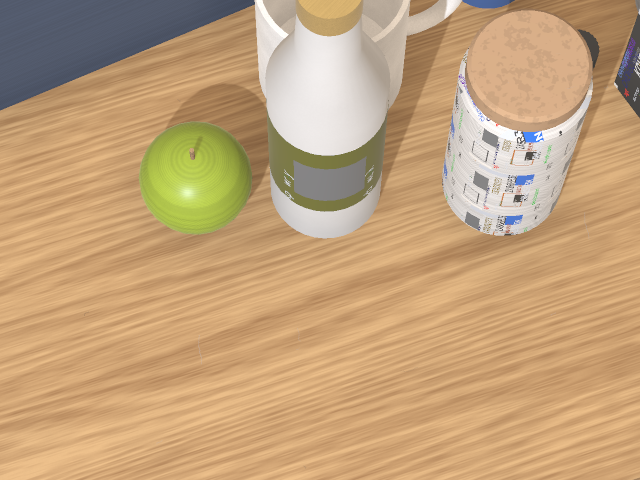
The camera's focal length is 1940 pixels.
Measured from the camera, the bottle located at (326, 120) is 0.91 m away.
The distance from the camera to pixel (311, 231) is 1.04 m.
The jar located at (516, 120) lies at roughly 0.91 m from the camera.
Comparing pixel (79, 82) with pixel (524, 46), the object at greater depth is pixel (79, 82).
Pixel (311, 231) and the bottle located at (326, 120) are 0.14 m apart.
